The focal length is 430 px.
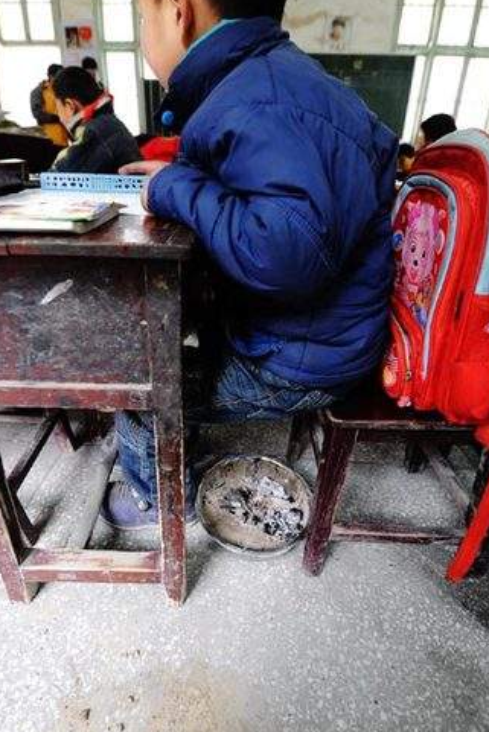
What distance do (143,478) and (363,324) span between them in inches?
27.6

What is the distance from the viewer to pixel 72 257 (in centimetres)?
62

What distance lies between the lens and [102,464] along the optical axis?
1.35 metres

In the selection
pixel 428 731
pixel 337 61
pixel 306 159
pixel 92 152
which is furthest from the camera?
pixel 337 61

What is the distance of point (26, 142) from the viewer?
3.06m

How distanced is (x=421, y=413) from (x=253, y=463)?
658 millimetres

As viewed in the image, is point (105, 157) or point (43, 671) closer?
point (43, 671)

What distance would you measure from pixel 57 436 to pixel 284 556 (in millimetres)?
879

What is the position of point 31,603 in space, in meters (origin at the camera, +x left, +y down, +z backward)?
(0.51, 0.56, -1.05)

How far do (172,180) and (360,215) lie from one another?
302mm

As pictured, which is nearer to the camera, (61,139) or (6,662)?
(6,662)

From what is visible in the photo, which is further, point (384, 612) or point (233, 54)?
point (384, 612)

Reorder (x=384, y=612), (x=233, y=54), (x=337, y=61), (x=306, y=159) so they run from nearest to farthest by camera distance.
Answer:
(x=306, y=159)
(x=233, y=54)
(x=384, y=612)
(x=337, y=61)

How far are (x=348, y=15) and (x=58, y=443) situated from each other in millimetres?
6643

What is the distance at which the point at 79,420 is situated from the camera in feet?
5.34

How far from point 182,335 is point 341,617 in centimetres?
82

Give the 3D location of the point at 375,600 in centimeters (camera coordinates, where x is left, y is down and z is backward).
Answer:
(-32, 57, -113)

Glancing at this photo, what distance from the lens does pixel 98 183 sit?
3.42 ft

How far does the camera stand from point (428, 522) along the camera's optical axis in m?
1.37

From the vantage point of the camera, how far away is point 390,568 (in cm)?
121

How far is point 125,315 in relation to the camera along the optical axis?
2.21 ft

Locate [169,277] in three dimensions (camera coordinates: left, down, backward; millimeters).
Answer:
(112, -134, -629)

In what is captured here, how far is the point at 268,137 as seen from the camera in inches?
22.8
